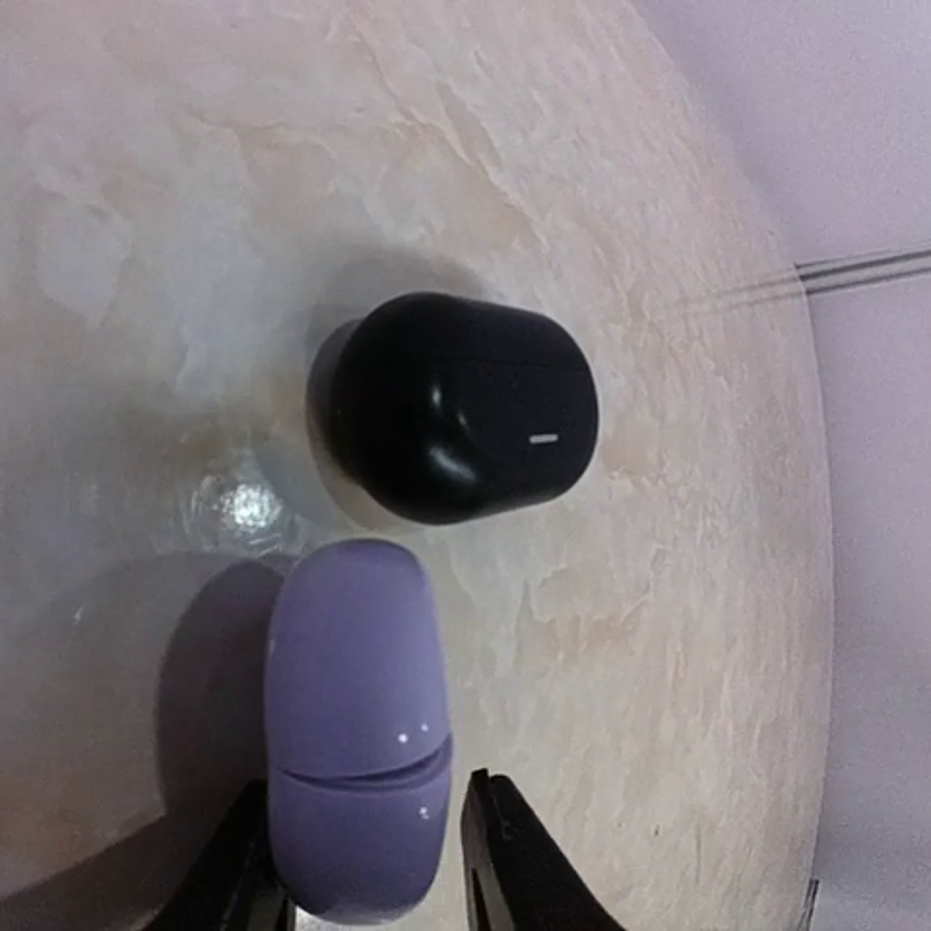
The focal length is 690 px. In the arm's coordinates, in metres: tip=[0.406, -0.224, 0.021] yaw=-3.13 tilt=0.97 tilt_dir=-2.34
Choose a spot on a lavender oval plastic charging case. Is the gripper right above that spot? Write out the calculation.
Lavender oval plastic charging case: pixel (353, 747)
Where the gripper would land: (313, 787)
Offset right in the image ≈ -0.020 m, ignoring height (the point only appears right of the landing spot because of the viewpoint)
Offset up in the image ≈ 0.016 m
Image right, in the arm's axes = (cos(yaw), sin(yaw)) = (cos(-3.13), sin(-3.13)) = (-1.000, -0.012)
Image up, in the arm's axes = (-sin(yaw), cos(yaw)) = (0.012, -1.000)
Move = offset right × image right + offset up × image up = -0.020 × (-1.000, -0.012) + 0.016 × (0.012, -1.000) = (0.020, -0.016) m
Goal = tip + move = (0.406, -0.224) + (0.020, -0.016) = (0.426, -0.240) m
Length of the move = √(0.020² + (-0.016)²) = 0.026 m
Lined up (within 0.02 m)? 0.026 ≥ 0.02, so no
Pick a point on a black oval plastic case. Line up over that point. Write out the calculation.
Black oval plastic case: pixel (460, 408)
Where the gripper would land: (313, 787)
Offset right in the image ≈ 0.010 m
Offset up in the image ≈ 0.060 m
Image right, in the arm's axes = (cos(yaw), sin(yaw)) = (cos(-3.13), sin(-3.13)) = (-1.000, -0.012)
Image up, in the arm's axes = (-sin(yaw), cos(yaw)) = (0.012, -1.000)
Move = offset right × image right + offset up × image up = 0.010 × (-1.000, -0.012) + 0.060 × (0.012, -1.000) = (-0.009, -0.060) m
Goal = tip + move = (0.406, -0.224) + (-0.009, -0.060) = (0.397, -0.284) m
Length of the move = √((-0.009)² + (-0.060)²) = 0.061 m
Lined up before moving (within 0.02 m)? 0.061 ≥ 0.02, so no
